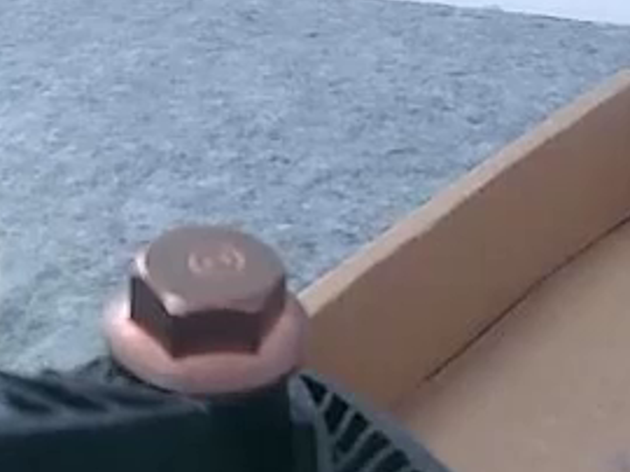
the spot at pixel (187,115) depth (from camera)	0.38 metres.
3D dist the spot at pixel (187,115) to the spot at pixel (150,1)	0.13 metres.
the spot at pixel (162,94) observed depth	0.39 metres.
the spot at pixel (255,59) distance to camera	0.41 metres.
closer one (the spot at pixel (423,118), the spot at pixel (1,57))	The spot at pixel (423,118).
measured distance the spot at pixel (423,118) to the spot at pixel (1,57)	0.19 metres.
